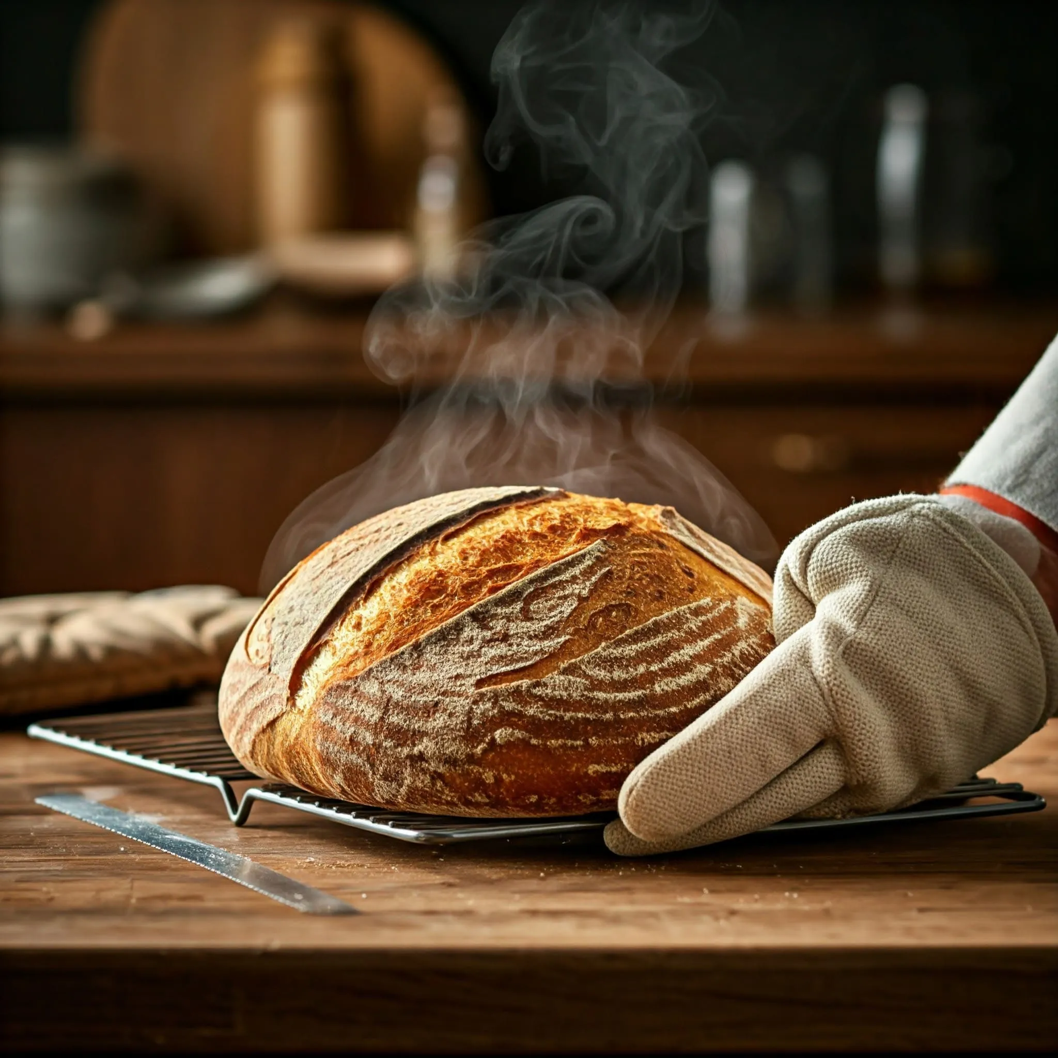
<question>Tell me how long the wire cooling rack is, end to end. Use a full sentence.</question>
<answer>Along its longest axis, the wire cooling rack measures 43.2cm.</answer>
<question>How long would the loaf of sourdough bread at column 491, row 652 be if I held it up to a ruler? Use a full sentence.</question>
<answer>The physical length of the loaf of sourdough bread at column 491, row 652 comes to roughly 22.3cm.</answer>
